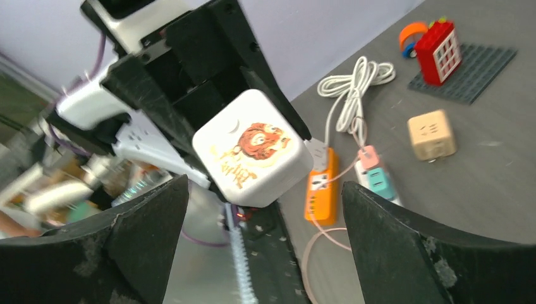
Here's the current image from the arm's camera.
Which direction word would mislead someone about where the orange power strip is relative to the plug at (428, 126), right or left?
A: left
B: right
B
Which image direction, right or left, takes a centred tool away from the plug?
A: left
B: right
A
